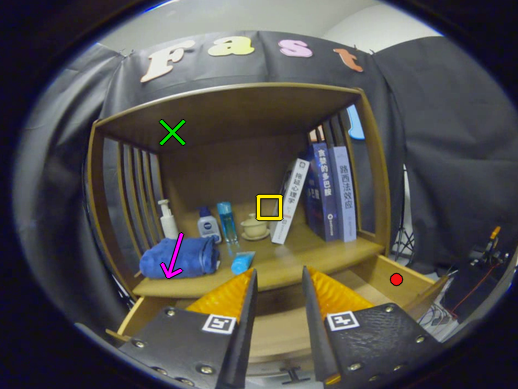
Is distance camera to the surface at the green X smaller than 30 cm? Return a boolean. false
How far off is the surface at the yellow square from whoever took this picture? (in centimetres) 61.4 cm
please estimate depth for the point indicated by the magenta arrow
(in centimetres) 29.6 cm
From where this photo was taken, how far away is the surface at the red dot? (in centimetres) 22.3 cm
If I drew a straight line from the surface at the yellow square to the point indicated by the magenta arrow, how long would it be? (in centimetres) 41.3 cm
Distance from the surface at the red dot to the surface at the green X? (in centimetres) 63.0 cm
